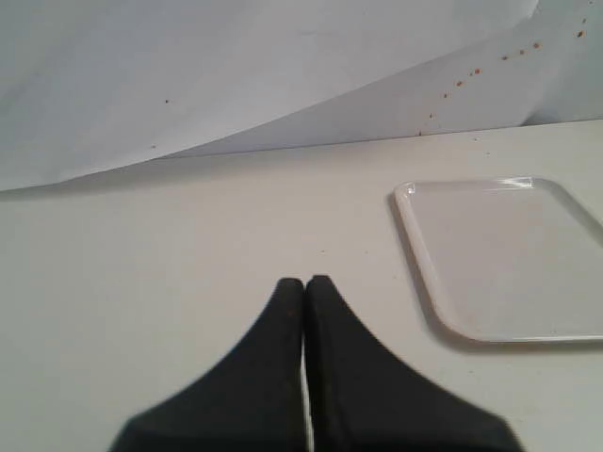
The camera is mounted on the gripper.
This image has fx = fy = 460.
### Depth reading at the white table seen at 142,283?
about 0.427 m

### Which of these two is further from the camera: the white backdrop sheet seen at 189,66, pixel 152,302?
the white backdrop sheet seen at 189,66

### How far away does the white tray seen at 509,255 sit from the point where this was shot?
about 0.427 m

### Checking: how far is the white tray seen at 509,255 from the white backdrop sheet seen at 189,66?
about 0.382 m

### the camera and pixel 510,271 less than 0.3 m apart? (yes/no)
no

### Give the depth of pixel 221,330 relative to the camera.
about 0.372 m

